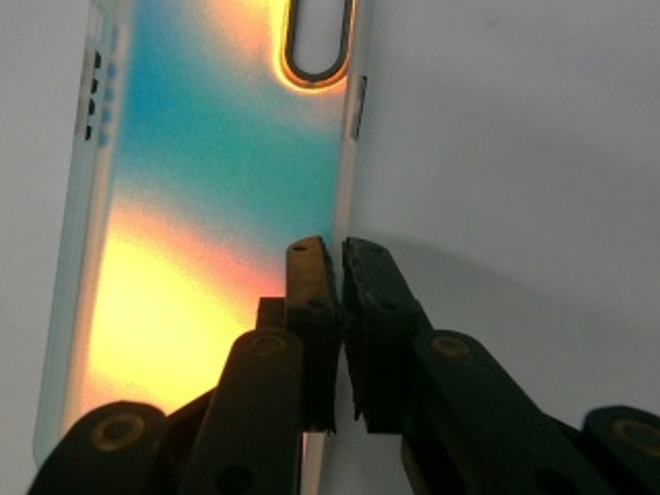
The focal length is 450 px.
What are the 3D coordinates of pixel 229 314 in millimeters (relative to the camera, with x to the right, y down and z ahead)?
(-26, 17, 115)

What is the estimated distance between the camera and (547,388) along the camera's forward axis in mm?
107

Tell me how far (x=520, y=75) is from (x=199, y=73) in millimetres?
81

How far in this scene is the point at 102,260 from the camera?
0.119 metres

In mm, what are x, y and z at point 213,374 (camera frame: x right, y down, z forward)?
(-31, 33, 116)

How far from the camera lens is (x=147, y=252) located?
118 millimetres

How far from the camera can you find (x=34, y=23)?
123 millimetres

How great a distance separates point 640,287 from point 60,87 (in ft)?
0.515

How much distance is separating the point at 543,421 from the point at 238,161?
9.0 cm

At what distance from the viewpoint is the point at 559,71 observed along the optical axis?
10.8 centimetres

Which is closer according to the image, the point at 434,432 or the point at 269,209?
the point at 434,432

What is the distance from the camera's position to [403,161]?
11.1 centimetres

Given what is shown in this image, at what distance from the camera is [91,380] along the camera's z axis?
11.9cm

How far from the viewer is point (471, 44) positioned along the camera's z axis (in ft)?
0.361

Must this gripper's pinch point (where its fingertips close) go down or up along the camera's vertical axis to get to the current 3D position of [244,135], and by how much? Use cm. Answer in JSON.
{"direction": "up", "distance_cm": 3.6}

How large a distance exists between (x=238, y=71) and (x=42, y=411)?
110 mm

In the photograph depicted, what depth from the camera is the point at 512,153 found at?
10.9cm

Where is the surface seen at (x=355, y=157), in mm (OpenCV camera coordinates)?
(6, -22, 113)

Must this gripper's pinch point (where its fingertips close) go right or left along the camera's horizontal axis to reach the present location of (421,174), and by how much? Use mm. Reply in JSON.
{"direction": "right", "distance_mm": 22}

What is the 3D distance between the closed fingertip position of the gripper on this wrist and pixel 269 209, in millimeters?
23

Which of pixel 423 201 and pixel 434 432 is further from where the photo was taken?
pixel 423 201

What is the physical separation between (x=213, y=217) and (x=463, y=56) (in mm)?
74

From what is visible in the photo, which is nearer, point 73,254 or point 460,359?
point 460,359

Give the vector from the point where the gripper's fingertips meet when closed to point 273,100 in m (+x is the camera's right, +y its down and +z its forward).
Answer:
(-0.015, -0.045, 0.002)

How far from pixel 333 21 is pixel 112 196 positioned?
2.95 inches
